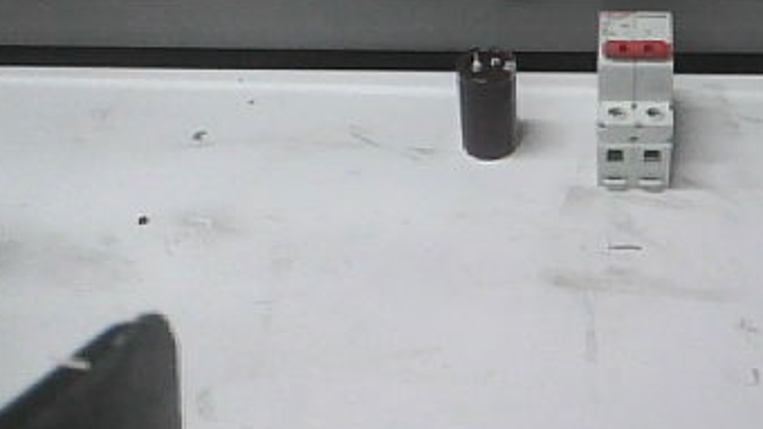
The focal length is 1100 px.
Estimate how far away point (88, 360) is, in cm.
10.1
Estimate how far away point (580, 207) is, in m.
0.537
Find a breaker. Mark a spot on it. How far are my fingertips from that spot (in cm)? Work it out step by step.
Where the fingertips would meet: pixel (544, 394), depth: about 11.7 cm
Breaker: pixel (636, 39), depth: about 52.9 cm
Forward = object depth - fingertip depth = 52.9 - 11.7 = 41.2 cm
Right of the fingertips: about 5.5 cm
Down from the fingertips: about -5.7 cm
Straight-line distance = sqrt(forward^2 + right^2 + down^2) = sqrt(41.2^2 + 5.5^2 + (-5.7)^2) = 42.0 cm
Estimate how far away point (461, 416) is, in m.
0.444
